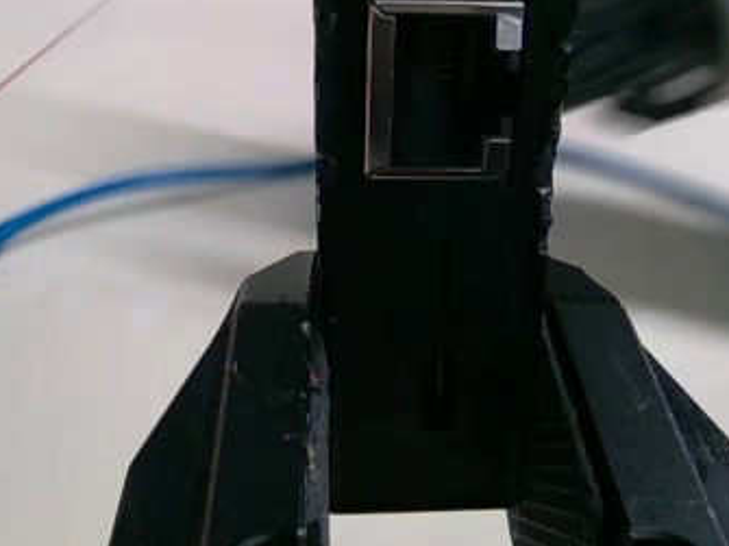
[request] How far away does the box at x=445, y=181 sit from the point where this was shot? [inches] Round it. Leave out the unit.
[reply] 3
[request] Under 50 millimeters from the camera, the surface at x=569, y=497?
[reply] no
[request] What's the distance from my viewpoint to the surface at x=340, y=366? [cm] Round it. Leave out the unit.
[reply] 8
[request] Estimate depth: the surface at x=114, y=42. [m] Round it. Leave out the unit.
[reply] 0.37
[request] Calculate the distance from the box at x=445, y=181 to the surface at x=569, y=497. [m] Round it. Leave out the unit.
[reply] 0.03
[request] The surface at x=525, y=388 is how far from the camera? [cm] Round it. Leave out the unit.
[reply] 8
